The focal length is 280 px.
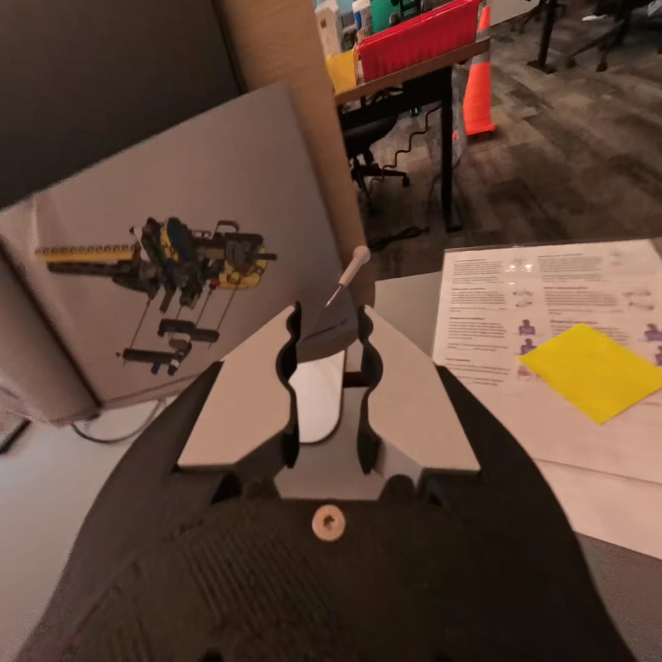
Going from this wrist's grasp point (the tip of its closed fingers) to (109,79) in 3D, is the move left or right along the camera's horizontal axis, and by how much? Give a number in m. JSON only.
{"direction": "left", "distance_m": 0.105}

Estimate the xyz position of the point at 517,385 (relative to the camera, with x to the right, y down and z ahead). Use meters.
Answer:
(0.174, 0.051, 0.260)

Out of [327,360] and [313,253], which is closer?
[313,253]

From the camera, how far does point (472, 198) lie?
173.0cm

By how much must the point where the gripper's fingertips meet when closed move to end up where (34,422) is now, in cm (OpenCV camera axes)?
(-47.2, 16.1, 29.1)

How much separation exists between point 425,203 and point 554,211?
2.349ft

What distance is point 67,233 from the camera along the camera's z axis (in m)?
0.15

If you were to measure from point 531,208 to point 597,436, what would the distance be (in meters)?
1.72

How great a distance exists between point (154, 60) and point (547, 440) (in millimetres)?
348

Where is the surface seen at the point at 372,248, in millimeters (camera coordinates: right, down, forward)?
(250, -494, 1669)

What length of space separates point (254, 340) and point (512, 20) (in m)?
7.76

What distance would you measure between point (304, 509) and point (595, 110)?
10.299 feet

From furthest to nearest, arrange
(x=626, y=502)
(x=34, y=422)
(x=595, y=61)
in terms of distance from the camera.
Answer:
(x=595, y=61), (x=34, y=422), (x=626, y=502)

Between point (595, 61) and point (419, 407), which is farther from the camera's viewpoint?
point (595, 61)

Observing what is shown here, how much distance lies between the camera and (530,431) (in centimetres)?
23.3

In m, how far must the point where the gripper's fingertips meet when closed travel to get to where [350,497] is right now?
0.18

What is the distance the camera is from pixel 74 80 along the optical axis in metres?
0.13

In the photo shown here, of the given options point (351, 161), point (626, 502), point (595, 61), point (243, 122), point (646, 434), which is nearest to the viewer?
point (243, 122)

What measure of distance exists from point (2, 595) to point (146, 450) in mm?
429

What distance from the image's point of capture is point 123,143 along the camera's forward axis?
0.460 feet

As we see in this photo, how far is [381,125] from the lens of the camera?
174.5cm

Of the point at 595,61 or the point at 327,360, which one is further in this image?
the point at 595,61

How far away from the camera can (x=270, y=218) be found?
148 millimetres

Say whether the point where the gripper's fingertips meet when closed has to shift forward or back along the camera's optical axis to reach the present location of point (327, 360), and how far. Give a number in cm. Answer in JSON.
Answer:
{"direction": "forward", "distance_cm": 18.9}

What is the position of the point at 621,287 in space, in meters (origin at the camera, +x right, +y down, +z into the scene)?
(0.306, -0.046, 0.293)

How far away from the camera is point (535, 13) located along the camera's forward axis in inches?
164.46

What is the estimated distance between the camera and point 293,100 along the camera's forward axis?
5.13 inches
